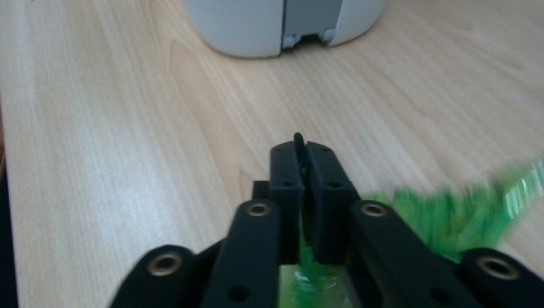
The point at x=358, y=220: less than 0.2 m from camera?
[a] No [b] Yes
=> b
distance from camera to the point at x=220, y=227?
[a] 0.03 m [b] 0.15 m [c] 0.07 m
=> b
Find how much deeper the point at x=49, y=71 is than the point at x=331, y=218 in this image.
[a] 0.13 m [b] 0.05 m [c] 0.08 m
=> a
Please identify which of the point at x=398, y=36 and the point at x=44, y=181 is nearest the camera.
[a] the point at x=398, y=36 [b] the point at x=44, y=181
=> b
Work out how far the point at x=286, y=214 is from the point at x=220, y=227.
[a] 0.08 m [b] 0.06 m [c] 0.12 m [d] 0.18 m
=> a
